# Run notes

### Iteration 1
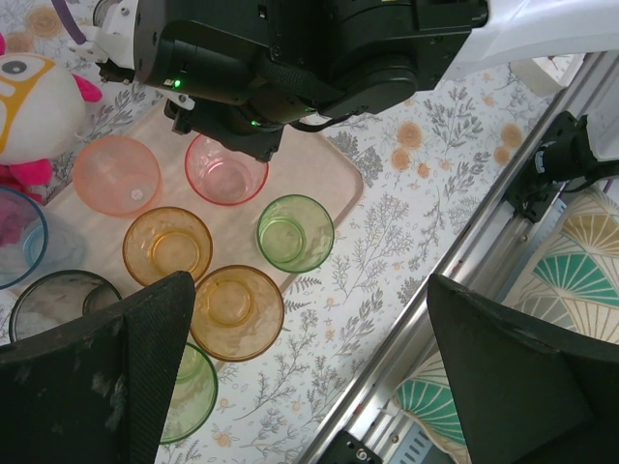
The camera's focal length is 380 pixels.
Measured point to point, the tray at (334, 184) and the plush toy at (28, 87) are three hundred forty-eight millimetres apart.
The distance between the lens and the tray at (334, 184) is five hundred ten millimetres.
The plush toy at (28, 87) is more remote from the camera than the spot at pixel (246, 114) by eighty-five millimetres.

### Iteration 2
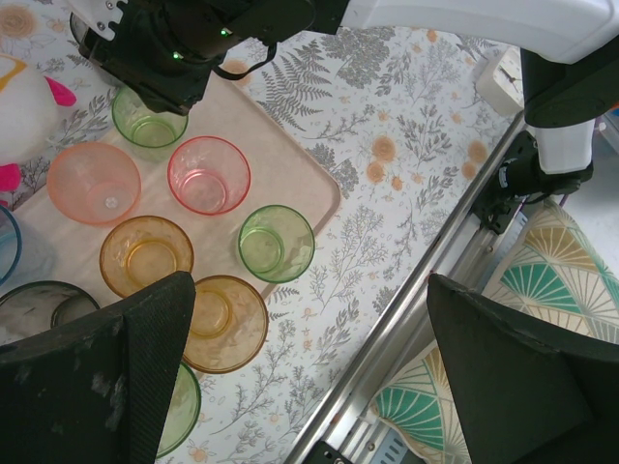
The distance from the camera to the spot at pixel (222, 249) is four hundred sixty-eight millimetres.
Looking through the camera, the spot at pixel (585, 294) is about four hundred seventy-six millimetres away.
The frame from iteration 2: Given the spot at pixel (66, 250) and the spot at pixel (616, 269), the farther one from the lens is the spot at pixel (616, 269).

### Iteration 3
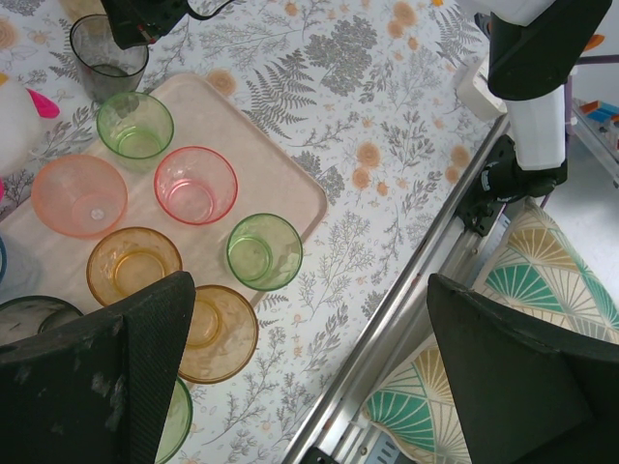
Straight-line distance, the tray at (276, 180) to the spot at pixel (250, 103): one hundred thirteen millimetres.
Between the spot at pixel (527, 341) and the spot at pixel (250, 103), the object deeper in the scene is the spot at pixel (250, 103).
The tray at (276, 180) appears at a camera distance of five hundred fifteen millimetres.
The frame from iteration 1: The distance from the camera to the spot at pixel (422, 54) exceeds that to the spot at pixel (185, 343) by forty-eight millimetres.

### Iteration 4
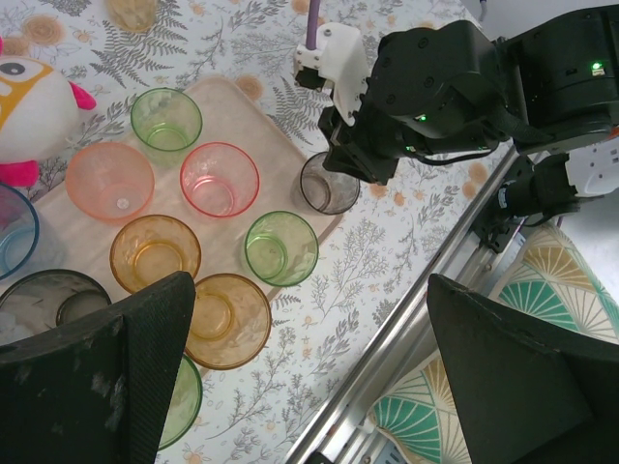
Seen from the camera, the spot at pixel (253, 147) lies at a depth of five hundred sixteen millimetres.

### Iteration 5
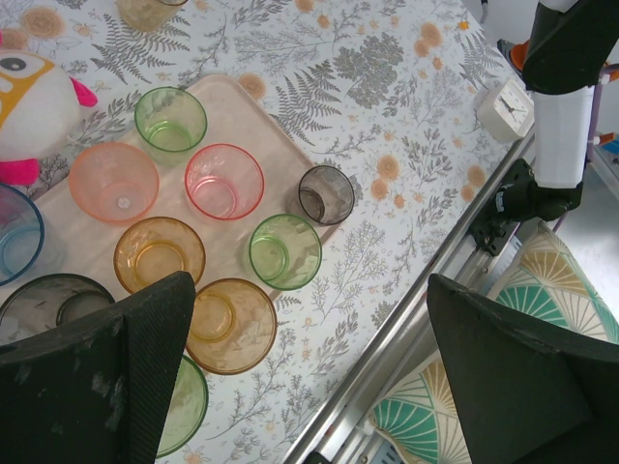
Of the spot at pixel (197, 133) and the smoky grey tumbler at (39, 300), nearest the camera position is the smoky grey tumbler at (39, 300).
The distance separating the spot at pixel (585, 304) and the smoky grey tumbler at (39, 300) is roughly six hundred forty-four millimetres.
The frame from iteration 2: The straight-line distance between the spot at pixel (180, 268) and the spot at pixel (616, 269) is seven hundred seventy-nine millimetres.
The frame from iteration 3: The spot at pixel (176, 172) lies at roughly four hundred sixty-four millimetres from the camera.
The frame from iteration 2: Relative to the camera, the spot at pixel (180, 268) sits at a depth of four hundred forty-four millimetres.
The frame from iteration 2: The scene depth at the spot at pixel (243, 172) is four hundred eighteen millimetres.
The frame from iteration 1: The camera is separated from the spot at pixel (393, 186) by five hundred thirty-five millimetres.
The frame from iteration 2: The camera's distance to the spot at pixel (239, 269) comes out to four hundred seventy-two millimetres.
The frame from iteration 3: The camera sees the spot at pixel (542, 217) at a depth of five hundred sixty-four millimetres.
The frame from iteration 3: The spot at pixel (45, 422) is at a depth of sixty-seven millimetres.
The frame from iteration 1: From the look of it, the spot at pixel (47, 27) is four hundred forty-eight millimetres from the camera.
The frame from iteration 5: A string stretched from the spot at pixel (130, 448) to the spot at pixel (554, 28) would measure four hundred twenty-five millimetres.
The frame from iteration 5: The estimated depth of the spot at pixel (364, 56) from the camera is six hundred eight millimetres.
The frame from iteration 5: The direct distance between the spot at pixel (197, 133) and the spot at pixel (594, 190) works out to seven hundred ninety-two millimetres.
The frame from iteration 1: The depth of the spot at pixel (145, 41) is one hundred ninety-nine millimetres.
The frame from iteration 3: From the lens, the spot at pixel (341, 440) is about four hundred ninety-seven millimetres away.
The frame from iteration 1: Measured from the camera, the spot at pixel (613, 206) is five hundred four millimetres away.
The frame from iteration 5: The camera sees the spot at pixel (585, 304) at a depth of five hundred twelve millimetres.
